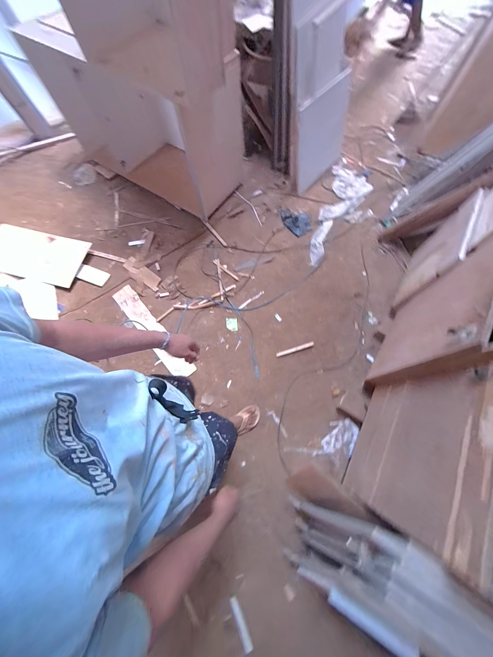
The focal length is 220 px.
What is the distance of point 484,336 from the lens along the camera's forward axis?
25.65 inches

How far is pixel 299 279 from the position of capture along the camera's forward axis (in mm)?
1792

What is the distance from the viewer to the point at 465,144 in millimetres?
1485

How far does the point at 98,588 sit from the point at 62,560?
0.041m

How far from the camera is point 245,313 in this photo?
5.423ft

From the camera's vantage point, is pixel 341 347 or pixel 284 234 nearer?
pixel 341 347

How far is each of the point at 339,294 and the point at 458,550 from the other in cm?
145.3

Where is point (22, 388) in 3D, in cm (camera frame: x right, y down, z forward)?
(-20.1, 5.4, 20.1)

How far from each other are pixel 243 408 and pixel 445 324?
41.97 inches

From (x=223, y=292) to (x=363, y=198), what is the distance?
1556 mm

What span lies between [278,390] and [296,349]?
0.302 m

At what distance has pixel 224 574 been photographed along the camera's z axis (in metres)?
1.162

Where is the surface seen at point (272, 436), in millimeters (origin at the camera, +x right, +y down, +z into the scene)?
(156, 649, 1345)

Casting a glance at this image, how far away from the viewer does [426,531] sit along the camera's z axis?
600mm

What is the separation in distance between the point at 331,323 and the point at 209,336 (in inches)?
35.38

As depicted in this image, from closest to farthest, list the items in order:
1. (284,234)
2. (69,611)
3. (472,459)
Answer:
1. (69,611)
2. (472,459)
3. (284,234)

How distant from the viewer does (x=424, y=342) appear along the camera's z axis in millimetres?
936

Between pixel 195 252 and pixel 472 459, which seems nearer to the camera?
pixel 472 459

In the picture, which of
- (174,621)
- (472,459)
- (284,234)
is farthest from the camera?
(284,234)

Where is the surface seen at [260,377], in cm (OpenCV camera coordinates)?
(9.2, 31.9, 147.1)

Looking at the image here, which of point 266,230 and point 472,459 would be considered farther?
point 266,230

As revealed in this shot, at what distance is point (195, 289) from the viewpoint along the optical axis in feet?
5.782

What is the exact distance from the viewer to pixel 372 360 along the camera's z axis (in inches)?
58.02
